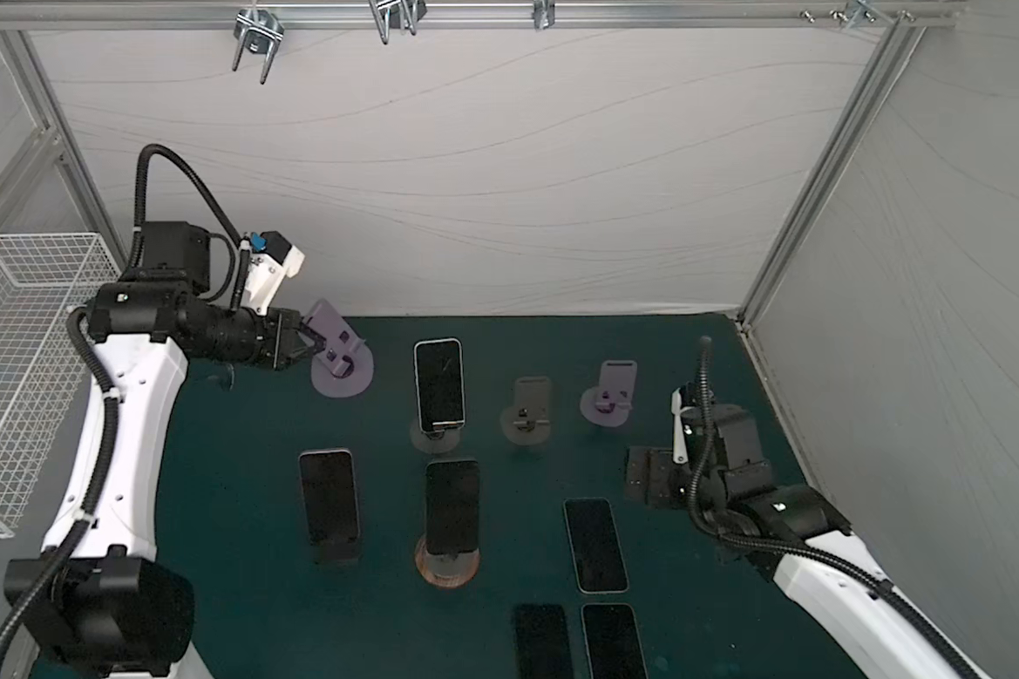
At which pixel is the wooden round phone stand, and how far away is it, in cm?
(456, 573), 90.8 cm
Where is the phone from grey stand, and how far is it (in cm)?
(614, 644), 84.2 cm
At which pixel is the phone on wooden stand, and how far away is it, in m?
(452, 484), 0.825 m
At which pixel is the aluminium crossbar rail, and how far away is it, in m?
(403, 16), 0.745 m
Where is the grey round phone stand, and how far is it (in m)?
(526, 421), 1.041 m
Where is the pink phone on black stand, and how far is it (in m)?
(326, 474), 0.831 m
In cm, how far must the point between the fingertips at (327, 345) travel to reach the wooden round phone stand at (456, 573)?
38.4
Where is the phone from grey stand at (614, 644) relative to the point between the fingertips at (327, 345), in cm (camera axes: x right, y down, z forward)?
36.7, 39.1, 7.9
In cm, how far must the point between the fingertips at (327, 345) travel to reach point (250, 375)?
11.2
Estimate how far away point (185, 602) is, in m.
0.510
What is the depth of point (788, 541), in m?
0.533
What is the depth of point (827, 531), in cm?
54.0
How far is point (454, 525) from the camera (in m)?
0.840
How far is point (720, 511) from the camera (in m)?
0.598
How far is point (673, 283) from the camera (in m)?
1.218
